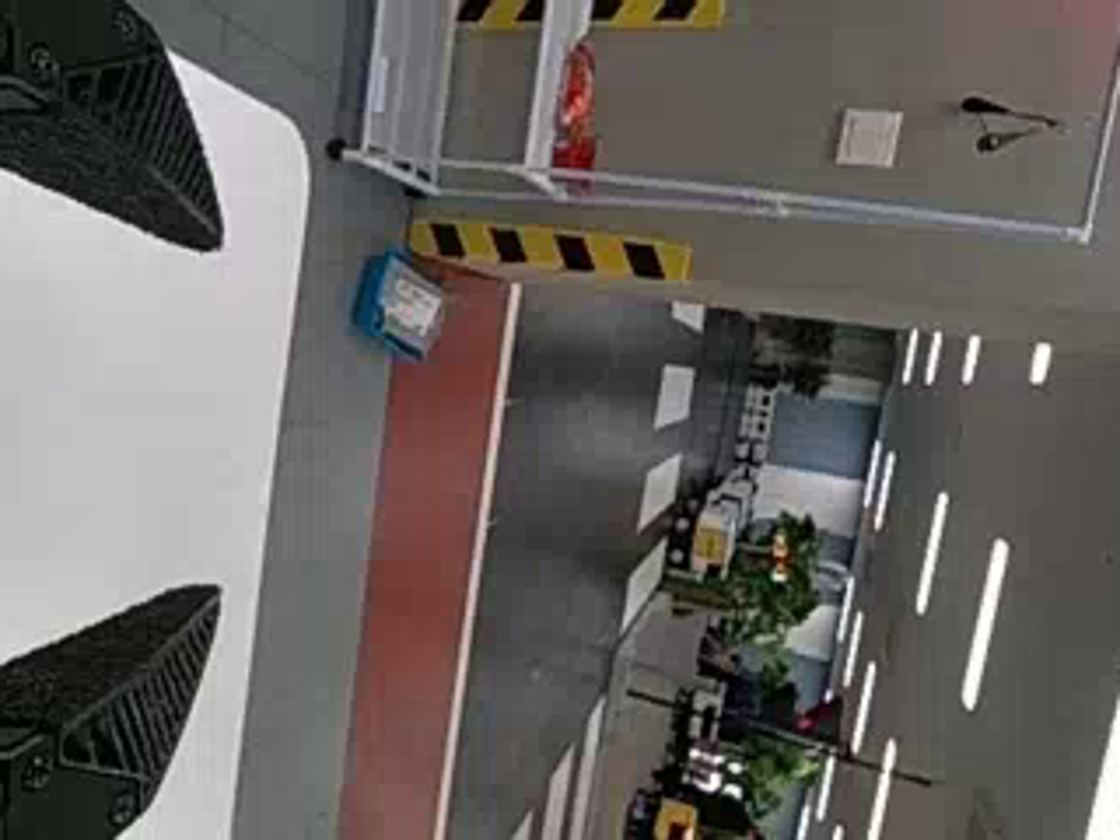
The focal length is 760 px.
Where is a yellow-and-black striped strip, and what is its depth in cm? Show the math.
Position in the image: (579, 253)
Edge pixels: (410, 235), (686, 263)
Apparent span = sqrt((686 - 410)^2 + (263 - 235)^2) = 277 px
Actual span: about 78.4 cm
Distance = focal length * actual span / apparent span = 760 * 78.4 / 277 = 215.1 cm
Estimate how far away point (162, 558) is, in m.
0.42
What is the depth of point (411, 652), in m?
2.77
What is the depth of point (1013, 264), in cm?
163.8
